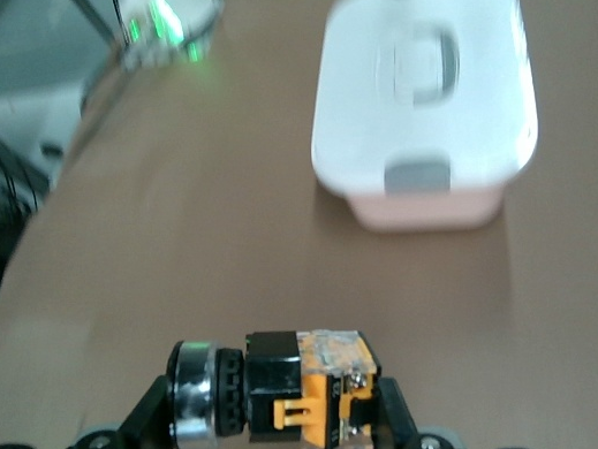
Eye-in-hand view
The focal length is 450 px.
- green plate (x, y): not visible
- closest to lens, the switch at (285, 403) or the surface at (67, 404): the switch at (285, 403)
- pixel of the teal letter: no teal letter in view
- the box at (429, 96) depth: 19.8 inches
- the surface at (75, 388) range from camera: 25.0 inches
